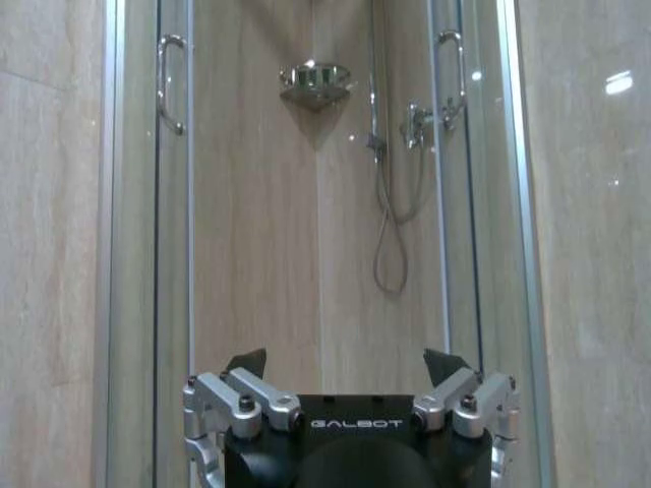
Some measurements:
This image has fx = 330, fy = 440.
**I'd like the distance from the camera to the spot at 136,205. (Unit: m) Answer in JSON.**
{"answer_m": 1.005}

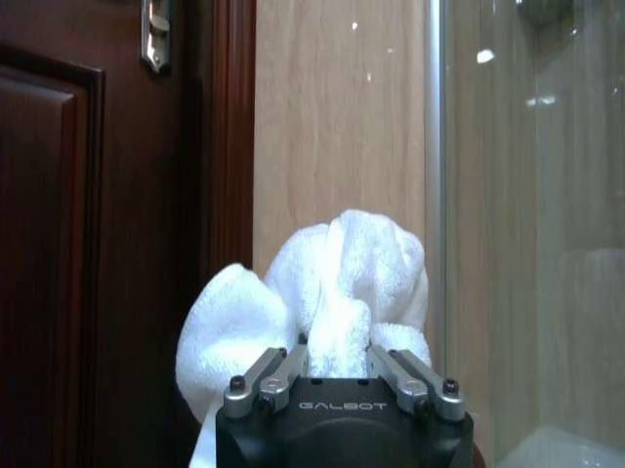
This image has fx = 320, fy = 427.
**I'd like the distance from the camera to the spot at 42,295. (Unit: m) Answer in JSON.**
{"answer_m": 0.442}

